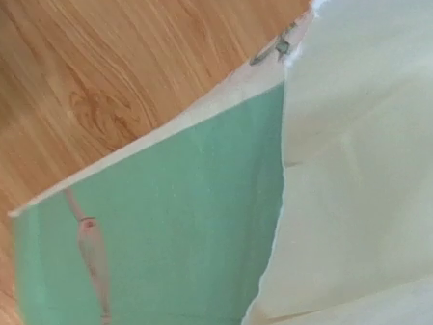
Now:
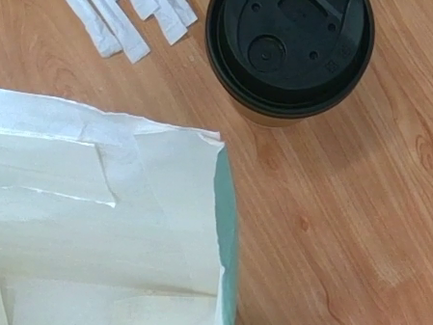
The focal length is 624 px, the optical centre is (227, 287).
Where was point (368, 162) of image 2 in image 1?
[20, 127]
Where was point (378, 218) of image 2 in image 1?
[40, 187]
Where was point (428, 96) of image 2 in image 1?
[78, 47]
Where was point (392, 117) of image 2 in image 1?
[40, 73]
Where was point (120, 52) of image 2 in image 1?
out of view
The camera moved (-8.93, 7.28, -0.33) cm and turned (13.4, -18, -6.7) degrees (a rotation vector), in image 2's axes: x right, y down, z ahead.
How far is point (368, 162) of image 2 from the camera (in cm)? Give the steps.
Same point in image 1: (20, 127)
Lens distortion: small
Without the rotation = (20, 127) rotated by (-13.4, 18, 6.7) degrees = (237, 271)
Shift in x = 237 - 368 = -131 px
Pixels from centre = 237 - 227 = 10 px
Depth = (focal length · move right - pixels from centre · move ahead) / shift = (624 · (-8.93) - 10 · (-0.33)) / (-131) = (-5572.32 - (-3.3)) / (-131) = -5569.02 / (-131) = 42.5 cm
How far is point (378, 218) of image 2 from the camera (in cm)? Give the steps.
Same point in image 1: (40, 187)
Lens distortion: small
Without the rotation = (40, 187) rotated by (-13.4, 18, 6.7) degrees = (247, 327)
Shift in x = 247 - 378 = -131 px
Pixels from centre = 247 - 227 = 20 px
Depth = (focal length · move right - pixels from centre · move ahead) / shift = (624 · (-8.93) - 20 · (-0.33)) / (-131) = (-5572.32 - (-6.6)) / (-131) = -5565.72 / (-131) = 42.5 cm
